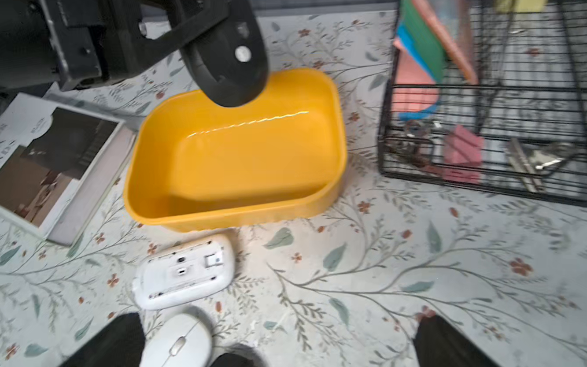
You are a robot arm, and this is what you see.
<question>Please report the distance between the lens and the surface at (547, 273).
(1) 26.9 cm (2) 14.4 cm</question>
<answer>(1) 26.9 cm</answer>
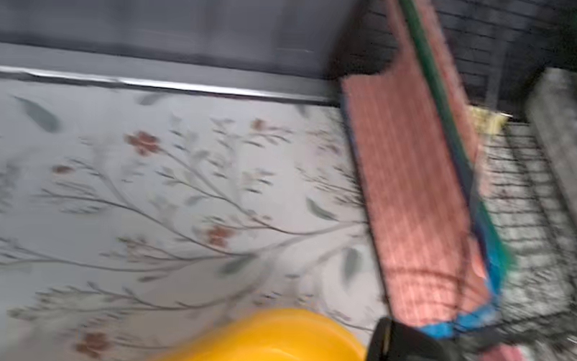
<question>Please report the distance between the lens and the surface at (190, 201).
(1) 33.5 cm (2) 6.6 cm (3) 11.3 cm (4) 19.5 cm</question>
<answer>(1) 33.5 cm</answer>
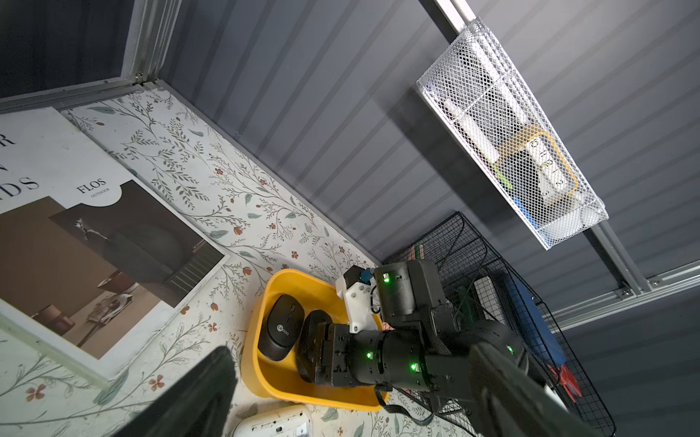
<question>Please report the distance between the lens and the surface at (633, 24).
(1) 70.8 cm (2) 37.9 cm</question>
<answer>(2) 37.9 cm</answer>
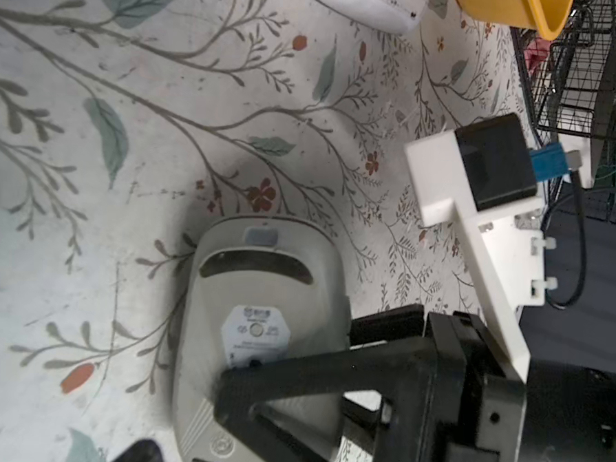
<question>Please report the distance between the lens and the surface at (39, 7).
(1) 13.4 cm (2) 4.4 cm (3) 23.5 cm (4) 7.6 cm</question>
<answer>(1) 13.4 cm</answer>
